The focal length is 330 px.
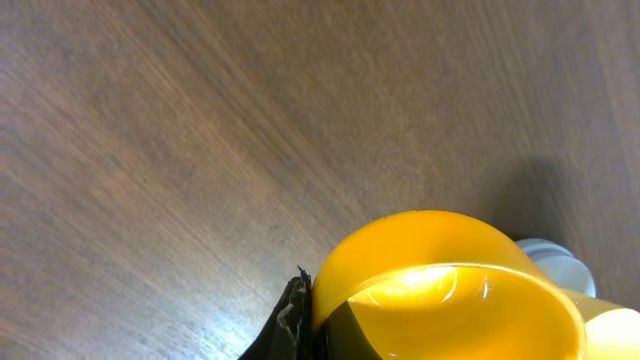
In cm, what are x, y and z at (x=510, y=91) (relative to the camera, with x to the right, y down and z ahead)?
(15.0, -7.0, 25.4)

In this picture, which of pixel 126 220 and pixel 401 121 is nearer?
pixel 126 220

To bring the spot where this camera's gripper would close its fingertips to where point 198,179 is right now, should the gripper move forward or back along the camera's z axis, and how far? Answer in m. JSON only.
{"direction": "forward", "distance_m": 0.099}

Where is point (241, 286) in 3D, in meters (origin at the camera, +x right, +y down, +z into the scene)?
(-0.054, 0.072, 0.221)

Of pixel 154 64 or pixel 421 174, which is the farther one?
pixel 421 174

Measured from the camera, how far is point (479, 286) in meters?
0.099

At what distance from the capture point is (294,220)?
8.72 inches

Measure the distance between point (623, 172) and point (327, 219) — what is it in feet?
1.054

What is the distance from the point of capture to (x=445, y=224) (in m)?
0.084

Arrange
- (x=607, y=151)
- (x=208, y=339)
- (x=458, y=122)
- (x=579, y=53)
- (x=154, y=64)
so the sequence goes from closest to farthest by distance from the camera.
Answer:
1. (x=154, y=64)
2. (x=208, y=339)
3. (x=458, y=122)
4. (x=579, y=53)
5. (x=607, y=151)

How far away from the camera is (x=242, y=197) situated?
0.206 m

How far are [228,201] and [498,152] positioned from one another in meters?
0.217

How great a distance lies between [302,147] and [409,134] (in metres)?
0.080

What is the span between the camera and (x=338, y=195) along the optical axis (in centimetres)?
22.7

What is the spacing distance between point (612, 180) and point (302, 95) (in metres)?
0.334

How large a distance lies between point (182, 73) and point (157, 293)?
0.445 feet

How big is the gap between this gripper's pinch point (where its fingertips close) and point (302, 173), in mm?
126

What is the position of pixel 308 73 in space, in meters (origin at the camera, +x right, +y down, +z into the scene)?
(-0.007, -0.066, 0.200)

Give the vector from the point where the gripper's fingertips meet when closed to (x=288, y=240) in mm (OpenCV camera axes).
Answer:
(-21, 7, 129)

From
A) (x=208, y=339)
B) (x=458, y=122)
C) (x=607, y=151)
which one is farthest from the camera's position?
(x=607, y=151)

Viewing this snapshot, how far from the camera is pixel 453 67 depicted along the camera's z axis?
0.232m

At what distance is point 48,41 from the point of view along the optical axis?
0.510 feet

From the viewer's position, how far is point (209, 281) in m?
0.213

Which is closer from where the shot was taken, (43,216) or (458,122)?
(43,216)

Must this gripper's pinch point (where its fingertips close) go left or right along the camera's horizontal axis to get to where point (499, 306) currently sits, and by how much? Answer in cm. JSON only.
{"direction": "right", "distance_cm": 5.5}

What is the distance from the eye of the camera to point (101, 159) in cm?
17.5
